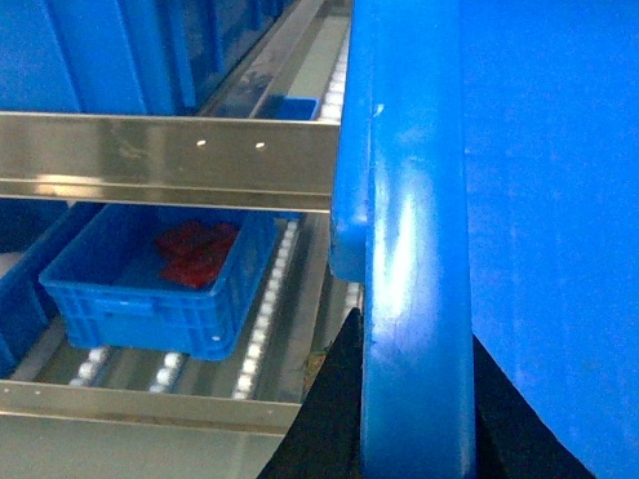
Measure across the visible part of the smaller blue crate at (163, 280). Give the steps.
True size ≈ 39.6 cm
Endpoints: (43, 273), (257, 287)
Apparent size = √((257 - 43)² + (287 - 273)²) = 214 px
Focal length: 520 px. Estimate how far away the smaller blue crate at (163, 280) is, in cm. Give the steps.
Distance from the camera = focal length × true size / apparent size = 520 × 39.6 / 214 = 96.2 cm
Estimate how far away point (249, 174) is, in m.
0.51
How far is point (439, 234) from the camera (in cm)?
7.5
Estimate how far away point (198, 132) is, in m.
0.48
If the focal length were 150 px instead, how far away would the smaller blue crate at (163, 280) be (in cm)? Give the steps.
Distance from the camera = focal length × true size / apparent size = 150 × 39.6 / 214 = 27.8 cm
